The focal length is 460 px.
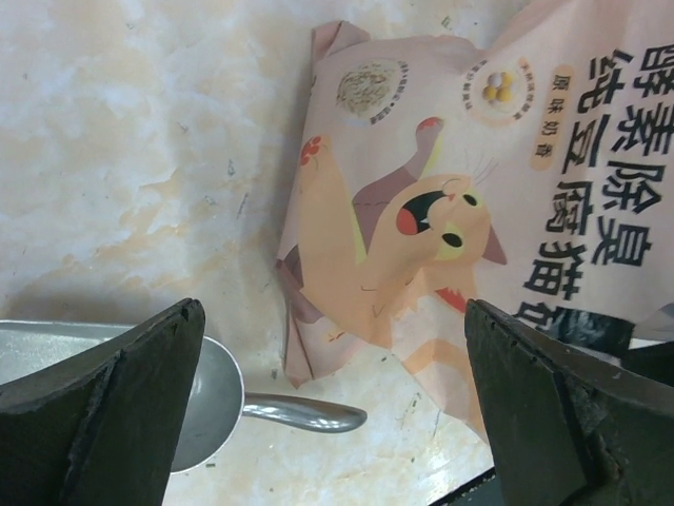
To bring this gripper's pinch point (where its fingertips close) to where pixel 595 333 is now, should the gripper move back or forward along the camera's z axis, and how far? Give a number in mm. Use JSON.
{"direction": "forward", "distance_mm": 40}

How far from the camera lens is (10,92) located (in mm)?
234

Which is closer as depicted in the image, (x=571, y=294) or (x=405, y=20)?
(x=571, y=294)

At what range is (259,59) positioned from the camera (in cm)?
30.3

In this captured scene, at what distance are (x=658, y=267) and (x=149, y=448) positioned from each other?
191mm

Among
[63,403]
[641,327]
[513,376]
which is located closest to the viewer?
[63,403]

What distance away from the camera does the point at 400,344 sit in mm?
238

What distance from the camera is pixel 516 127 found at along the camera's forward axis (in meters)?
0.220

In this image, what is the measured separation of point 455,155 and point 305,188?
0.282ft

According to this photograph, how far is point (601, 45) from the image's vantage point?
0.671 ft

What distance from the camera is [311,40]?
0.322m

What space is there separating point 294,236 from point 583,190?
5.93 inches

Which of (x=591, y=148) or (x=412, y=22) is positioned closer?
(x=591, y=148)

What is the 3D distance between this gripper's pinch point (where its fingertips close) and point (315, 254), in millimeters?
113

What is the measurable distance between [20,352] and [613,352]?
0.273 metres

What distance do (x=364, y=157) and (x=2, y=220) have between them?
7.68 inches

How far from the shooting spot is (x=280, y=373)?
0.325m

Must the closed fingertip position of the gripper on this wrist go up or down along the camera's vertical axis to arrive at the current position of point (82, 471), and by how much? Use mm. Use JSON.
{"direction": "down", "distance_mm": 19}

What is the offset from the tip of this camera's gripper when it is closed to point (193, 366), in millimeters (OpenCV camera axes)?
(-43, 16, -9)

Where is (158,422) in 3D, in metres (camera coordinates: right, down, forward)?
(-0.044, 0.042, 0.112)

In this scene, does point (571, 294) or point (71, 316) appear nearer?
point (571, 294)

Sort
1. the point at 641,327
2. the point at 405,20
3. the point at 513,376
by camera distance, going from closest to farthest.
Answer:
the point at 513,376 → the point at 641,327 → the point at 405,20

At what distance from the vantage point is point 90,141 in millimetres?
254

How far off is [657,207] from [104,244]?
10.81 inches

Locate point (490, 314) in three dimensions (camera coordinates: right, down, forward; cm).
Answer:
(4.4, 1.8, 13.0)

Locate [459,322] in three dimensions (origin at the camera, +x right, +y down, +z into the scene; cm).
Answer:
(6.0, 3.4, 22.2)

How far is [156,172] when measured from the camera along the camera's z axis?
27.4 centimetres
